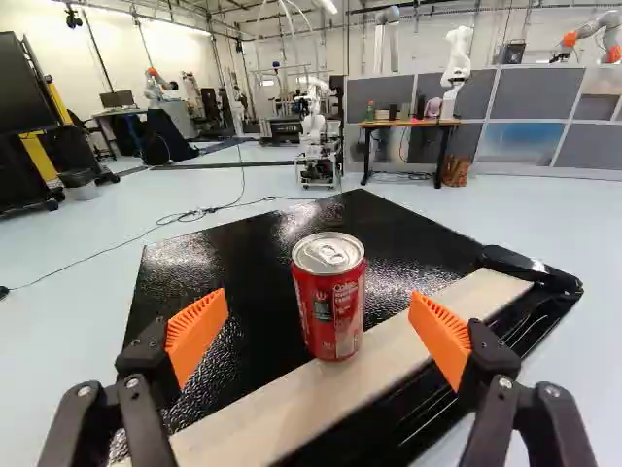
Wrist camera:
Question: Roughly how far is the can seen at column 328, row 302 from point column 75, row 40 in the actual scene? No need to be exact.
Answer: 7.5 m.

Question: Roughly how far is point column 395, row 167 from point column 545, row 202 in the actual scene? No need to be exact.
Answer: 1.7 m.

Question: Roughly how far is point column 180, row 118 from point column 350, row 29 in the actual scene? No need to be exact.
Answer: 5.3 m.

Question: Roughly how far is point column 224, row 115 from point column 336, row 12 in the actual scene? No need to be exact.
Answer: 4.2 m.

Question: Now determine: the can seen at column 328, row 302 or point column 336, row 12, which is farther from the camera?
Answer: Point column 336, row 12.

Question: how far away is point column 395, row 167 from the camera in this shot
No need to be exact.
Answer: 3.4 m.

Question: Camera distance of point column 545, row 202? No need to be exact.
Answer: 2.3 m.

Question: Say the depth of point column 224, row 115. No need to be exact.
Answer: 7.3 m.

